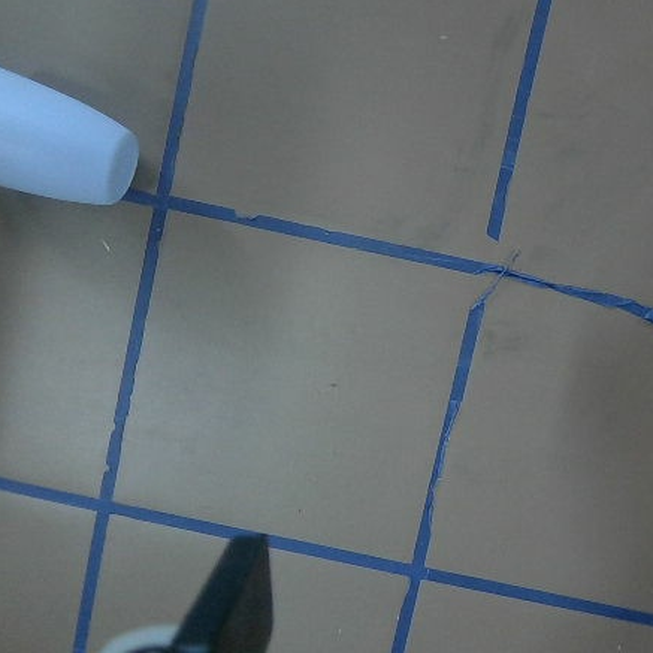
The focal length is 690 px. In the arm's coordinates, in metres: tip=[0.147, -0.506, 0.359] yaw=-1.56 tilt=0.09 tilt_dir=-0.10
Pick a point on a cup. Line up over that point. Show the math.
Cup: at (41, 136)
Where the gripper would land: (445, 366)
Gap right in the image ~ -0.255 m
Gap up in the image ~ 0.161 m
Image right, in the arm's axes = (cos(yaw), sin(yaw)) = (cos(-1.56), sin(-1.56)) = (0.011, -1.000)
Image up, in the arm's axes = (-sin(yaw), cos(yaw)) = (1.000, 0.011)
Move = gap right * image right + gap up * image up = -0.255 * (0.011, -1.000) + 0.161 * (1.000, 0.011) = (0.158, 0.257) m
Goal = tip + move = (0.147, -0.506) + (0.158, 0.257) = (0.305, -0.249) m
Length of the move = sqrt(0.158**2 + 0.257**2) = 0.302 m
Lined up before the move (within 0.02 m)? 0.302 >= 0.02, so no
